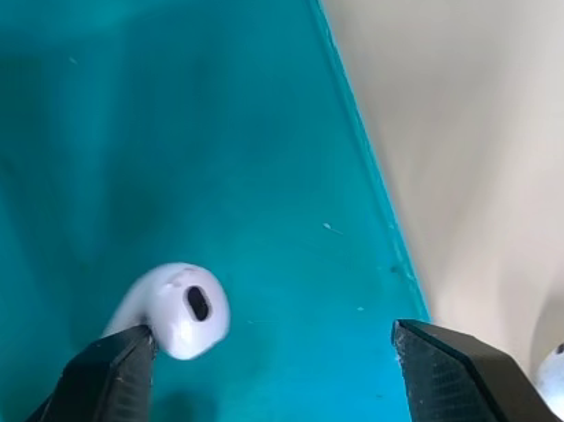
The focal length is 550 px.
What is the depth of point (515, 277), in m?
0.136
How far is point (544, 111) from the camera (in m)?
0.134
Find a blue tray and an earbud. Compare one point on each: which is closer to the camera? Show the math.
Blue tray: pixel (80, 126), depth ≈ 13.7 cm
Earbud: pixel (180, 300), depth ≈ 10.5 cm
Compare the depths: 10.5 < 13.7
Answer: earbud
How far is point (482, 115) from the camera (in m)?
0.133
